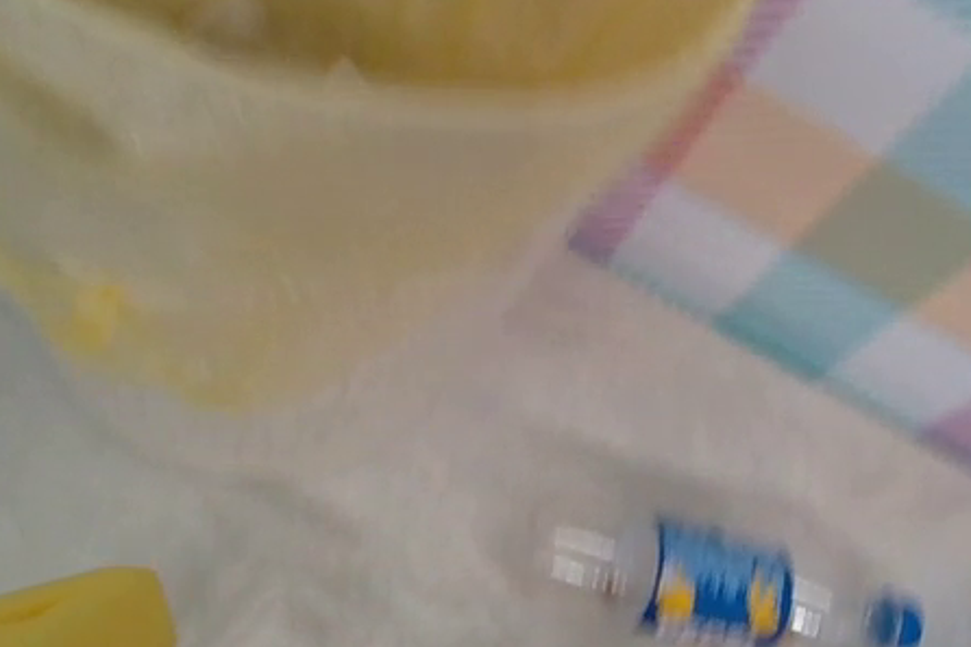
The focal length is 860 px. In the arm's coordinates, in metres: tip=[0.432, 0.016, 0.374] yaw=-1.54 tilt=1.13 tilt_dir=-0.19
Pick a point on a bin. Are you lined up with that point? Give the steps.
Bin: at (321, 177)
Spot straight below the gripper: below the image
Gap right in the image ≈ -0.036 m
Gap up in the image ≈ 0.108 m
Image right, in the arm's axes = (cos(yaw), sin(yaw)) = (cos(-1.54), sin(-1.54)) = (0.031, -1.000)
Image up, in the arm's axes = (-sin(yaw), cos(yaw)) = (1.000, 0.031)
Move = gap right × image right + gap up × image up = -0.036 × (0.031, -1.000) + 0.108 × (1.000, 0.031) = (0.107, 0.039) m
New position = tip + move = (0.432, 0.016) + (0.107, 0.039) = (0.539, 0.055) m
Length of the move = √(0.107² + 0.039²) = 0.114 m
Lined up (within 0.02 m)? 0.114 ≥ 0.02, so no
